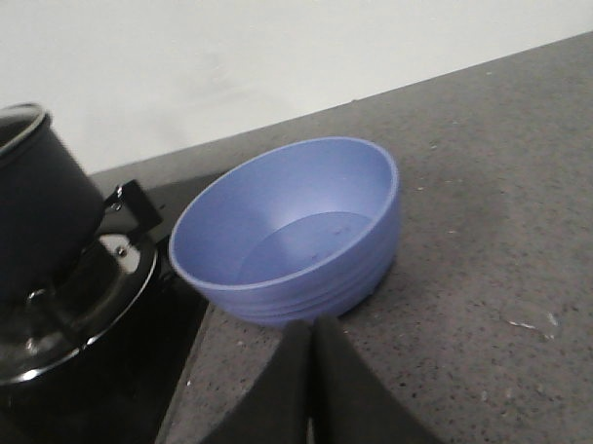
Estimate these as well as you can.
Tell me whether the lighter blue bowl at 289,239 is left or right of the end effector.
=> Left.
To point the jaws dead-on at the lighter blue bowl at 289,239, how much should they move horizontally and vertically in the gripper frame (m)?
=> Left: 0.017 meters and down: 0.066 meters.
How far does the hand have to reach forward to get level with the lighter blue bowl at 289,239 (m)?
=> Around 0.234 meters.
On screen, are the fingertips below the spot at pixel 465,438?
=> No.
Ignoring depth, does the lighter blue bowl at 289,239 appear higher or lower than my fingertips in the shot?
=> Higher.
